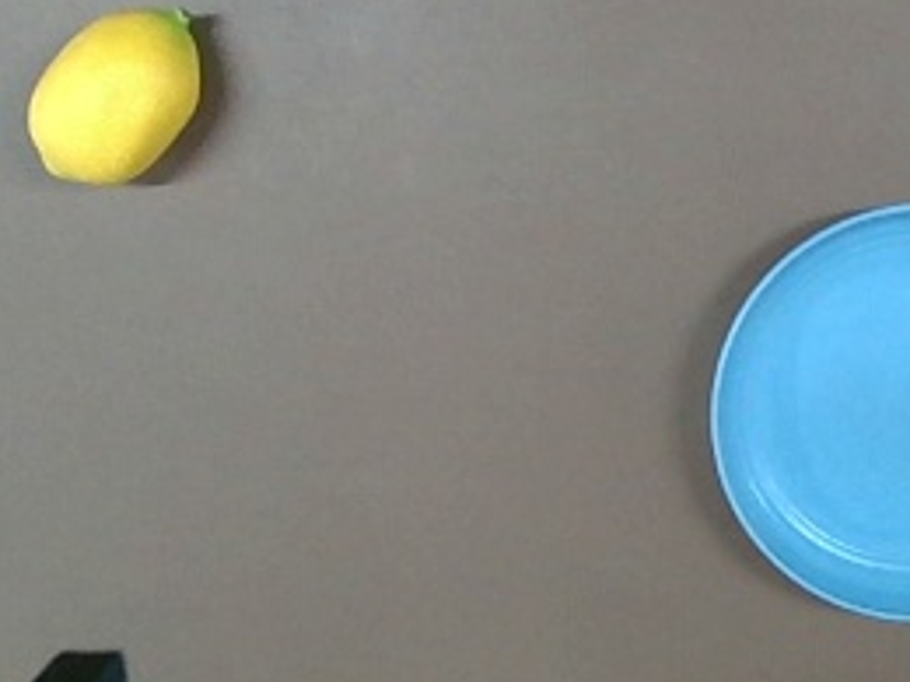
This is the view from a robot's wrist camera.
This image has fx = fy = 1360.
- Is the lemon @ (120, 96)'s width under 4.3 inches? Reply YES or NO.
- YES.
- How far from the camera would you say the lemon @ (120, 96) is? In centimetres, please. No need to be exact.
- Approx. 59 centimetres.
